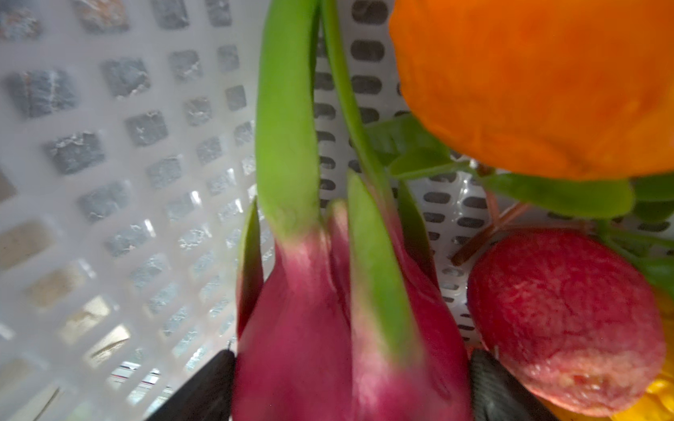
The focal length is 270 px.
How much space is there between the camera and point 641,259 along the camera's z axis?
3.00 inches

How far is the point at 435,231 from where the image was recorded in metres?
0.12

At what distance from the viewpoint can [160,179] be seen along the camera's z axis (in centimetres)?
7.0

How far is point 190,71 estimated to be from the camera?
0.07 meters

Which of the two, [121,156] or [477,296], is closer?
[121,156]

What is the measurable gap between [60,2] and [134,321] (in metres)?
0.07

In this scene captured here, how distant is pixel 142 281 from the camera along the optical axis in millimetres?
73

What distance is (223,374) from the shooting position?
0.284 feet

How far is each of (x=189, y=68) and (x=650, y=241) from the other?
0.14 m

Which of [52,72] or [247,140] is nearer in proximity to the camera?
[52,72]

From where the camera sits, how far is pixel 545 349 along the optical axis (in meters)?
0.07

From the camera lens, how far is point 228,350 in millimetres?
94

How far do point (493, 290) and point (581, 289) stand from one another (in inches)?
0.93

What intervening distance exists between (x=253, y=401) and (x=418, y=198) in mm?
85

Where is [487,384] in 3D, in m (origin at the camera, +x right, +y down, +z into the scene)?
(0.045, 0.048, 0.078)

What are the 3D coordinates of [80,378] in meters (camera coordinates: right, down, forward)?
(-0.058, 0.036, 0.065)

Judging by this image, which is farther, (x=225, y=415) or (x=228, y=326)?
(x=228, y=326)

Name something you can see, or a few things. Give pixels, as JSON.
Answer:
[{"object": "pink dragon fruit", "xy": [317, 375]}]
